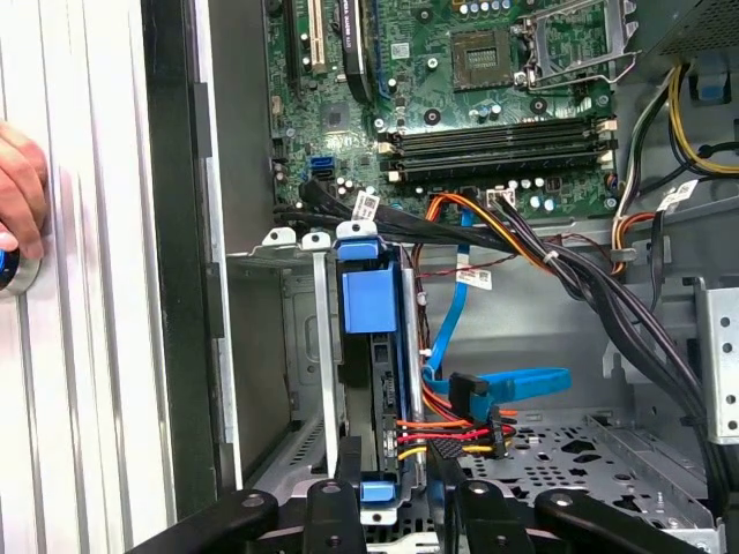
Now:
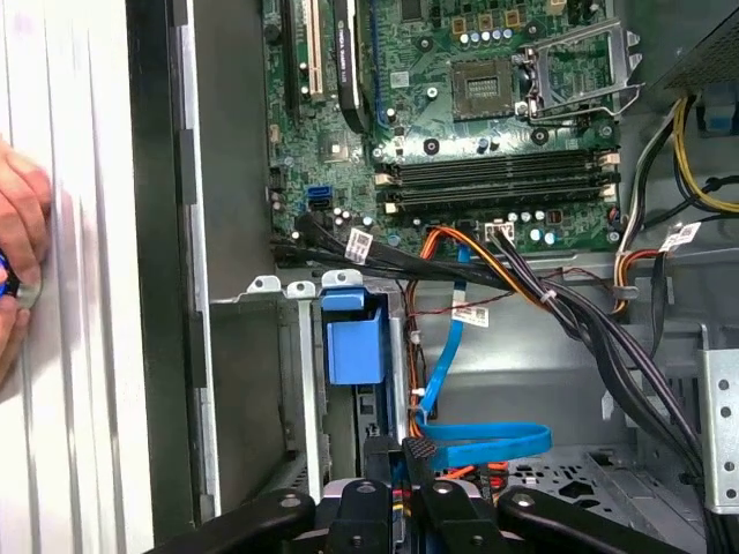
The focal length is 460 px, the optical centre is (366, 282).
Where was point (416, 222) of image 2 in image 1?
[418, 190]
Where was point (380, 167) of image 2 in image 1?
[383, 137]
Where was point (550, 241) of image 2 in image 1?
[549, 208]
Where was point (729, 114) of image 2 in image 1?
[720, 83]
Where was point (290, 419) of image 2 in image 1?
[294, 388]
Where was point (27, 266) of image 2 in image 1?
[31, 239]
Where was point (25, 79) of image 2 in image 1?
[19, 53]
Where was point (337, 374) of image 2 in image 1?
[353, 323]
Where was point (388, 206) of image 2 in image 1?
[391, 174]
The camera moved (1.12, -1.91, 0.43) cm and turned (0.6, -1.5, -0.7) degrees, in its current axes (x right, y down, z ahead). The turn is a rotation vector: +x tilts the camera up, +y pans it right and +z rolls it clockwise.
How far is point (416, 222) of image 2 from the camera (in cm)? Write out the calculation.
Match in image 1: (418, 190)
Lens distortion: small
Corrected for the turn = (418, 190) rotated by (-0.6, 1.5, 0.7) degrees = (431, 195)
Parallax in y = 195 − 222 = -27 px
Pixels from centre = 195 − 282 = -87 px
Depth = (focal length × move down − pixels from centre × move ahead) ÷ parallax = (460 × (-1.91) − (-87) × 0.43) ÷ (-27) = (-878.6 − (-37.41)) ÷ (-27) = -841.19 ÷ (-27) = 31.2 cm
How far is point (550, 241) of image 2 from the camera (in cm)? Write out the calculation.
Match in image 1: (549, 208)
Lens distortion: small
Corrected for the turn = (549, 208) rotated by (-0.6, 1.5, 0.7) degrees = (564, 214)
Parallax in y = 214 − 241 = -27 px
Pixels from centre = 214 − 282 = -68 px
Depth = (focal length × move down − pixels from centre × move ahead) ÷ parallax = (460 × (-1.91) − (-68) × 0.43) ÷ (-27) = (-878.6 − (-29.24)) ÷ (-27) = -849.36 ÷ (-27) = 31.5 cm
